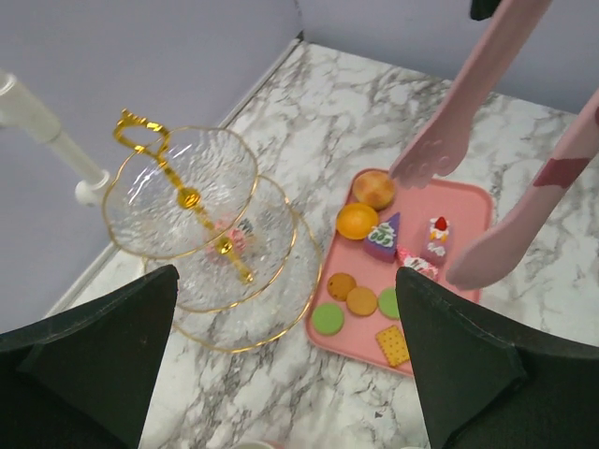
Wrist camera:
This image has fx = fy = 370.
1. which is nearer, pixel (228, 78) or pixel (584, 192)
Pixel (584, 192)
